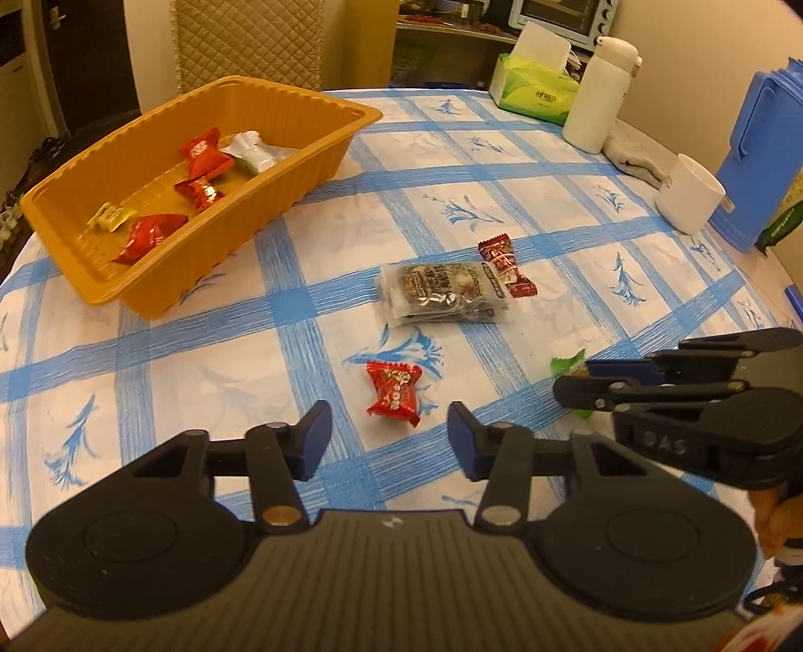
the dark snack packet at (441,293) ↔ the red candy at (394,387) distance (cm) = 7.1
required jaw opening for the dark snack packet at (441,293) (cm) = 3.8
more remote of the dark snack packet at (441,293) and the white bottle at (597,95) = white bottle
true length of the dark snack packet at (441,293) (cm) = 8.4
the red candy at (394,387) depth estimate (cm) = 19.2
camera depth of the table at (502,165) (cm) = 38.8
